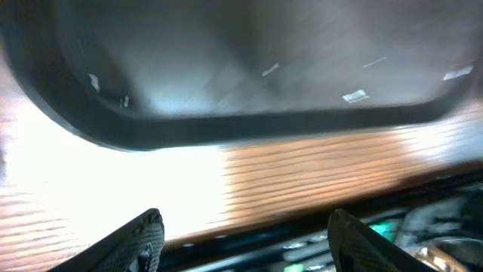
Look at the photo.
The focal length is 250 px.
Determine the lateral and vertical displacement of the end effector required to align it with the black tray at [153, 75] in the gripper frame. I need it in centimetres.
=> 4.5 centimetres to the left, 4.5 centimetres up
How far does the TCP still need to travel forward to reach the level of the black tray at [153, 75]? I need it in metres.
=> 0.055 metres
